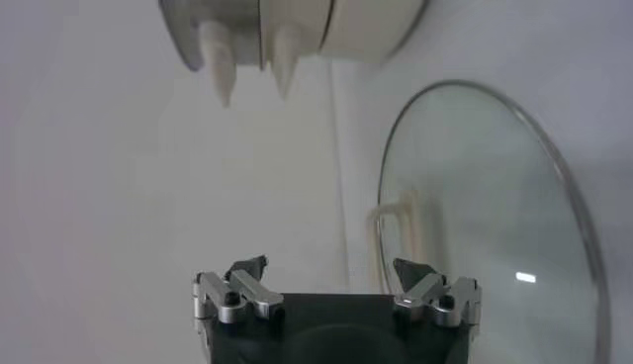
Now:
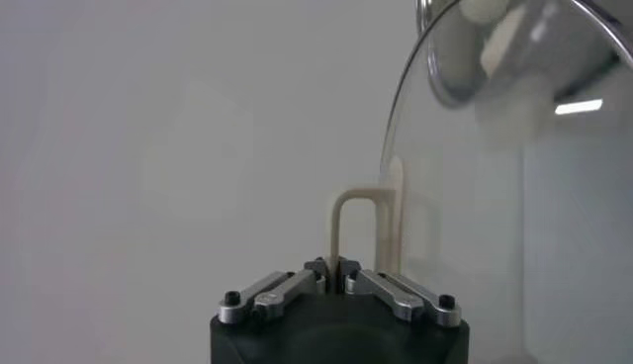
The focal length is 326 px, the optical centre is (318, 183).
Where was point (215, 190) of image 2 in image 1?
[24, 189]
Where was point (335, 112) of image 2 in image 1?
[159, 105]
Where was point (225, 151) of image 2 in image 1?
[36, 146]
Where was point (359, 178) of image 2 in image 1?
[186, 169]
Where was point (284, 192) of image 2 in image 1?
[107, 187]
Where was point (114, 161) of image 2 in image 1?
out of view
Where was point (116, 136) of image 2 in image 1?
out of view
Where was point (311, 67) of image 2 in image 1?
[131, 61]
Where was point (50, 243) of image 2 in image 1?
out of view
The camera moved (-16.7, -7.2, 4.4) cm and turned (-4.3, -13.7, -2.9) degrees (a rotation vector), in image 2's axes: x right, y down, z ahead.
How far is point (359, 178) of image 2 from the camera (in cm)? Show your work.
Same point in image 1: (186, 169)
Lens distortion: small
Without the rotation = (186, 169) rotated by (4.3, 13.7, 2.9) degrees = (271, 142)
Disparity in x = 271 - 359 = -88 px
Pixels from centre = 271 - 318 = -47 px
Depth = (focal length · move right - pixels from centre · move ahead) / disparity = (326 · (-16.7) - (-47) · 4.4) / (-88) = (-5444.2 - (-206.8)) / (-88) = -5237.4 / (-88) = 59.5 cm
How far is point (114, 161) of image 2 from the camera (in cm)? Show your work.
Same point in image 1: out of view, so can't triangulate
Estimated depth ≈ 63.6 cm
